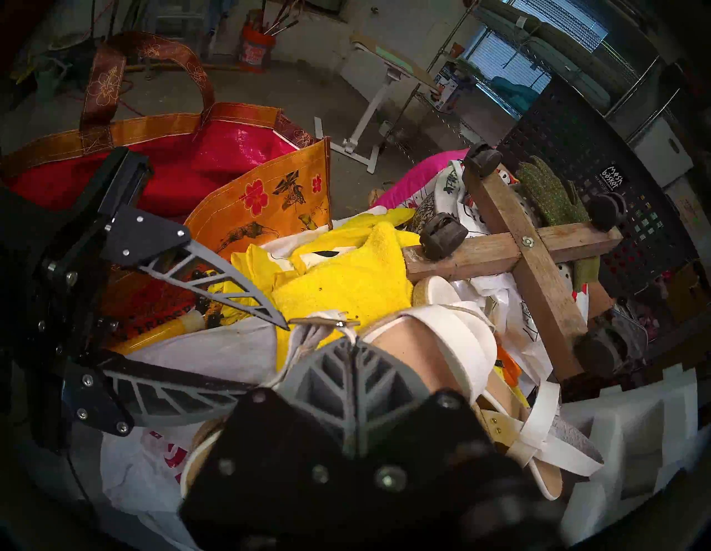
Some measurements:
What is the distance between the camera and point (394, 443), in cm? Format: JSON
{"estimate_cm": 6.1}
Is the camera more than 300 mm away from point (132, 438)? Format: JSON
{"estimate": false}
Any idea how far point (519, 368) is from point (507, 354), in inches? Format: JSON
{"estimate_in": 1.3}
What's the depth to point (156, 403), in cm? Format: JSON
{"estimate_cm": 10.7}
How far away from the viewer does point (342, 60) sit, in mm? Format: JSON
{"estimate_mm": 2933}
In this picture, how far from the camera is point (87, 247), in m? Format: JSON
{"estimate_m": 0.094}
